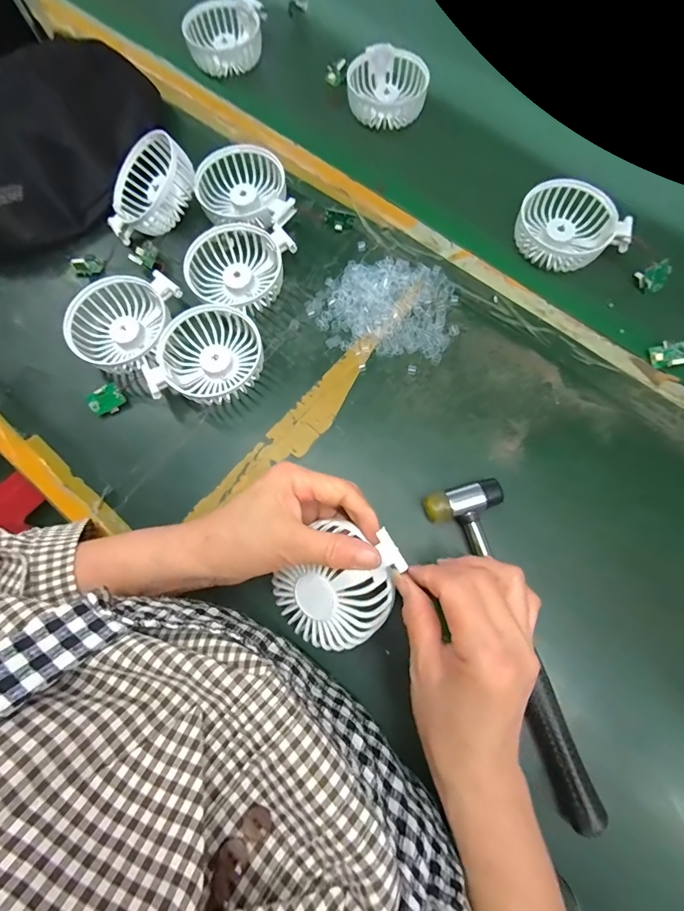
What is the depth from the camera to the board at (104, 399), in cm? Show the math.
Edge pixels: (92, 411), (122, 391)
True size across the view ≈ 3.3 cm
Size in pixels = √((122 - 92)² + (411 - 391)²) = 36 px
Focal length ≈ 400 px
Depth = focal length · true size / size in pixels = 400 · 3.3 / 36 = 36.7 cm
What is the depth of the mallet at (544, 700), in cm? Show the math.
Edge pixels: (450, 488), (604, 831)
True size across the view ≈ 28.3 cm
Size in pixels = √((604 - 450)² + (831 - 488)²) = 376 px
Depth = focal length · true size / size in pixels = 400 · 28.3 / 376 = 30.1 cm
